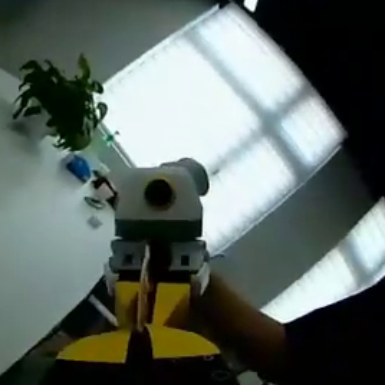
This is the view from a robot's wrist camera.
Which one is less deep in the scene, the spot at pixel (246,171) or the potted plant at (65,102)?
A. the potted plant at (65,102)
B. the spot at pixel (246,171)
A.
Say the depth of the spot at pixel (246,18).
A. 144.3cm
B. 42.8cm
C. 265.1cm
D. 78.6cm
C.
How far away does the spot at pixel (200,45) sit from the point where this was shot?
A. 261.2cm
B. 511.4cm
A.
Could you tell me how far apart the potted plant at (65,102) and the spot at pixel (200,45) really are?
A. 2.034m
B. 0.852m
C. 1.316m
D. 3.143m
A.
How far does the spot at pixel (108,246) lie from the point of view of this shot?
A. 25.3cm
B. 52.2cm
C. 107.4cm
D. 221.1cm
C.
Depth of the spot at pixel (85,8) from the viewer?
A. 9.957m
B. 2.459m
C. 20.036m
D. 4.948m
B.
